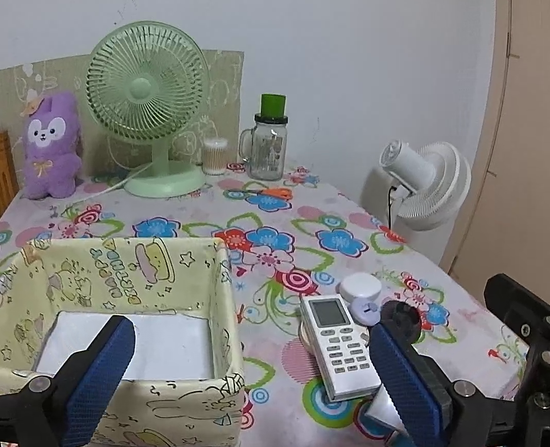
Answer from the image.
extra camera distance point x=345, y=271 compared to point x=110, y=434 ... 10 inches
estimated depth of point x=30, y=393 ... 2 inches
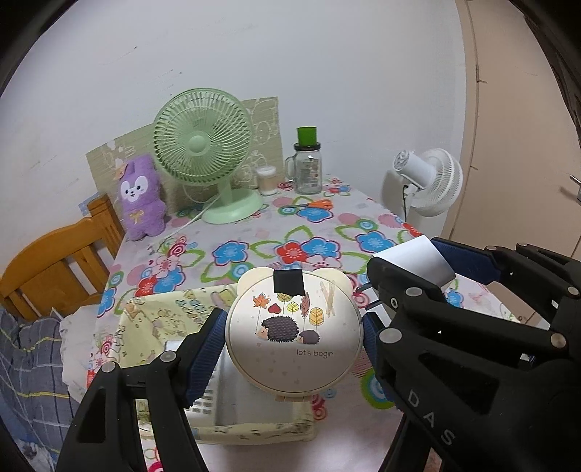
estimated depth of point x=327, y=66 ... 20 inches
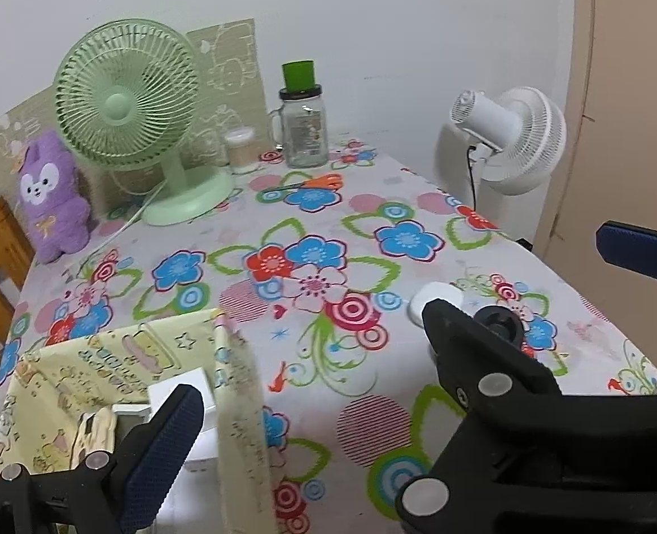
estimated depth of point x=543, y=194 ... 48 inches
